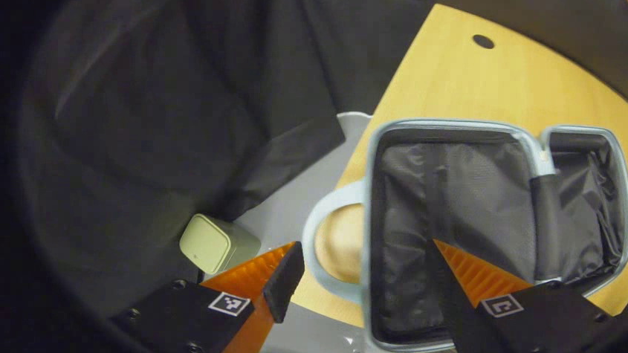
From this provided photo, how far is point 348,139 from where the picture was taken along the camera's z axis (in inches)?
41.03

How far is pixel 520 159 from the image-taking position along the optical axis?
201 mm

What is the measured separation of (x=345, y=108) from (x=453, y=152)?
0.86m

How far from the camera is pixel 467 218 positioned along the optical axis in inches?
8.35

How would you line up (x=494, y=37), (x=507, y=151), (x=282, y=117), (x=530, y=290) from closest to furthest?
(x=530, y=290) → (x=507, y=151) → (x=494, y=37) → (x=282, y=117)

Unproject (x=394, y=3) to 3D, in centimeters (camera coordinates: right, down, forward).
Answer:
(18.7, -52.6, 44.9)

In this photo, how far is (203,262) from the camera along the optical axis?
692 mm

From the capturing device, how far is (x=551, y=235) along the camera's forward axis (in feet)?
0.49

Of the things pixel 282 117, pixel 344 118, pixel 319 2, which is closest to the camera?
pixel 319 2

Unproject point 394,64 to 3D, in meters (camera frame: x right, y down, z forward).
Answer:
(0.261, -0.436, 0.694)

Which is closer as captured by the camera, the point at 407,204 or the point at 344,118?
the point at 407,204

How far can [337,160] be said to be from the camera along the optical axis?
1.03 metres

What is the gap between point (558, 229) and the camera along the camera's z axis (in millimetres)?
146

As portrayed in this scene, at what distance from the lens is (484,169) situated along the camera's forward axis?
22.0cm

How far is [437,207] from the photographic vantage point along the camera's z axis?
0.740 ft

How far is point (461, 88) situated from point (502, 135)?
157 millimetres

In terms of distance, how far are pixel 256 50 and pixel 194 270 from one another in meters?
0.99

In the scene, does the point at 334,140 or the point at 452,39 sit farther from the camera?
the point at 334,140

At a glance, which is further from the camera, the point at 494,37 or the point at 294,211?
the point at 294,211

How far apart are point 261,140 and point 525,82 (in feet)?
2.49

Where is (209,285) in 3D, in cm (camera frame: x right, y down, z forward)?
(-4.9, 5.5, 8.9)

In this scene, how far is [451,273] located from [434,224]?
0.469 ft

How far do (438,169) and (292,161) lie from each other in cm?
75.8
